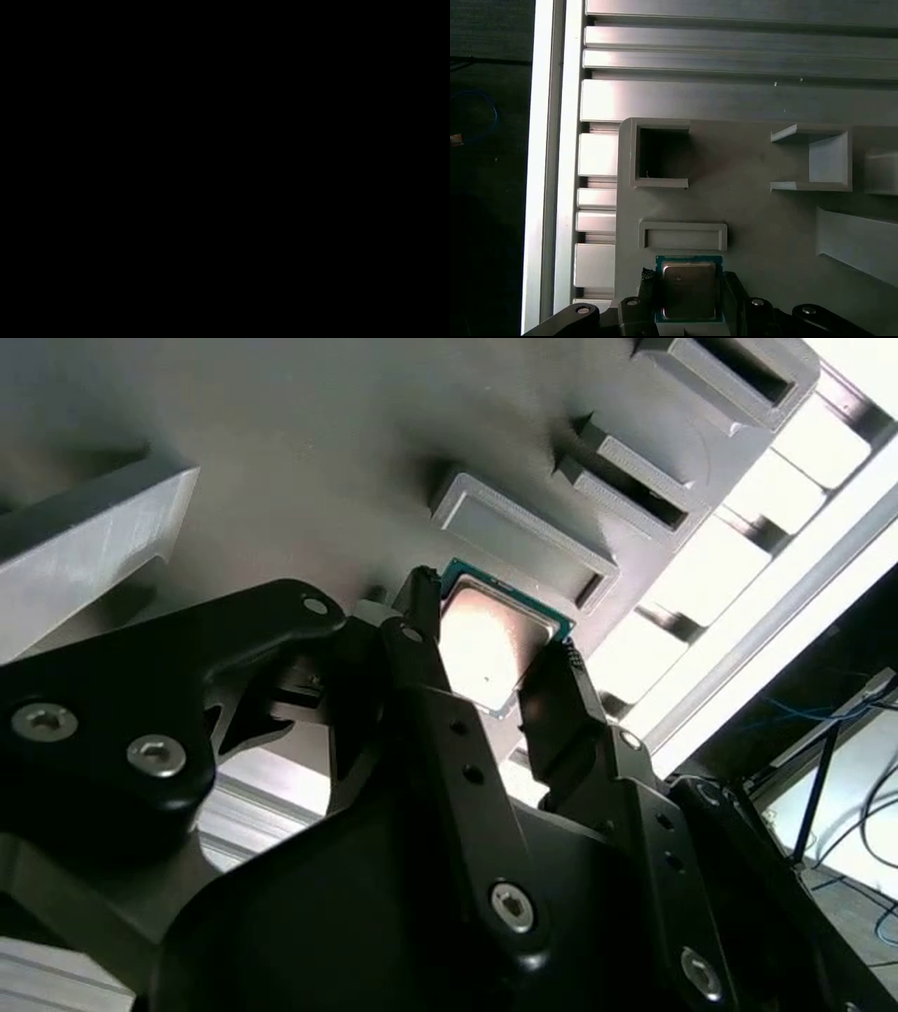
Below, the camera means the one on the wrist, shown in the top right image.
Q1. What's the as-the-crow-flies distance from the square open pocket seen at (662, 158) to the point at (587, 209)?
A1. 2.6 inches

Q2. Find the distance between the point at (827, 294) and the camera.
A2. 7.6 inches

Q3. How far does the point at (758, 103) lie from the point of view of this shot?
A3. 8.0 inches

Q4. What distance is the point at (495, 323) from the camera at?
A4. 41.5 inches

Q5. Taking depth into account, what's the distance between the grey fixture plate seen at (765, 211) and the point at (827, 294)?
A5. 2.9 inches

